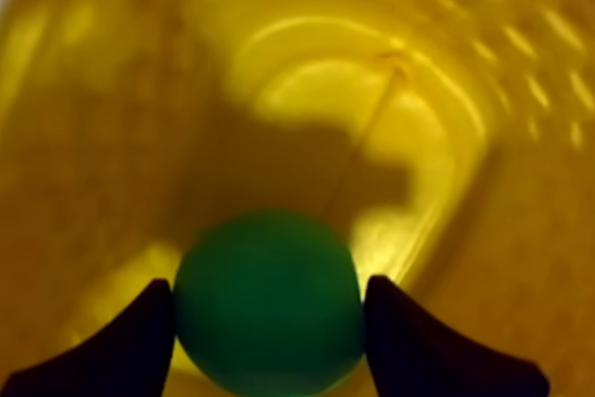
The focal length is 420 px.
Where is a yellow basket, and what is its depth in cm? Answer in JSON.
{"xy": [508, 189], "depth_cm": 15.5}
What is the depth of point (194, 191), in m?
0.18
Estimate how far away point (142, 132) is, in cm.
15.5
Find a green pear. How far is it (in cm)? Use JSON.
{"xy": [265, 304], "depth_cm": 11.4}
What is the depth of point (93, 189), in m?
0.14
